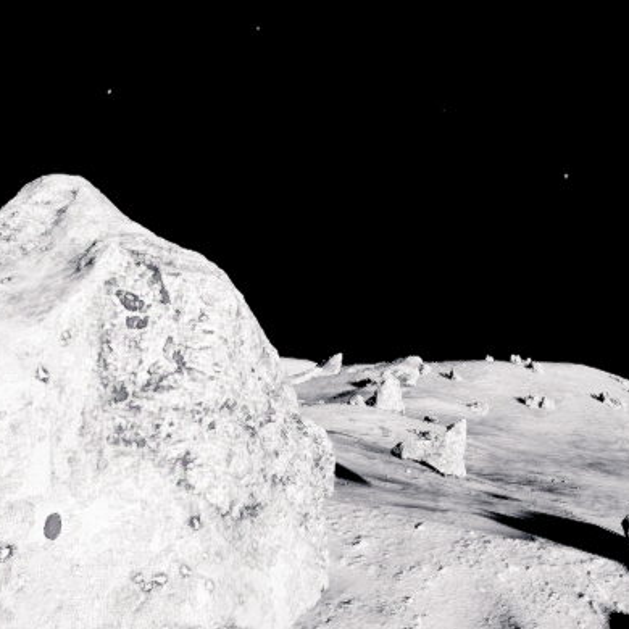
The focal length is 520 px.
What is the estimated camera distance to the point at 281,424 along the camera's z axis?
3231mm

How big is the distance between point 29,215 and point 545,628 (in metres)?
3.99

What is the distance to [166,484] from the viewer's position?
2529 mm

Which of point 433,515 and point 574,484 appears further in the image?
point 574,484

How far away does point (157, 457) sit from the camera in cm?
254

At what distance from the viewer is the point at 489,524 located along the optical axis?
4.66 meters

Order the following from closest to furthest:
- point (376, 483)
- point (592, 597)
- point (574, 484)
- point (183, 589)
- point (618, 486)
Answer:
point (183, 589) → point (592, 597) → point (376, 483) → point (574, 484) → point (618, 486)

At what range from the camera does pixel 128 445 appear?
98.3 inches

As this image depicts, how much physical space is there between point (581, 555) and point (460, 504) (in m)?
2.33

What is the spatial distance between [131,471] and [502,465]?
125ft

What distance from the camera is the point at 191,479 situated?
2581 millimetres

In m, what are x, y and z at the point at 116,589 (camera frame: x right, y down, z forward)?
(-0.79, 1.12, 2.32)

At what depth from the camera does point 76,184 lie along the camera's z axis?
12.3 feet

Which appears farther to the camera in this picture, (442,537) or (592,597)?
(442,537)

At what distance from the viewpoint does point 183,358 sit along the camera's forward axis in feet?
8.83

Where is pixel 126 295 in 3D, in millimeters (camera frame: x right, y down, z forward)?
(-920, -102, 2687)

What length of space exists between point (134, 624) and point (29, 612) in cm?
39

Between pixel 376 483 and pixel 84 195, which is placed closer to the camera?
pixel 84 195

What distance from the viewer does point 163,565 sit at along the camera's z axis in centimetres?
241

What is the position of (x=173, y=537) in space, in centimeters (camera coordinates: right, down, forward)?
(-61, 98, 246)

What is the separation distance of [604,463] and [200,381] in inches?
2715

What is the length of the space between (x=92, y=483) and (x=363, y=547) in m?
2.11

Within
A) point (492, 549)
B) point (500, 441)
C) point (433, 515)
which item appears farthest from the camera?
point (500, 441)
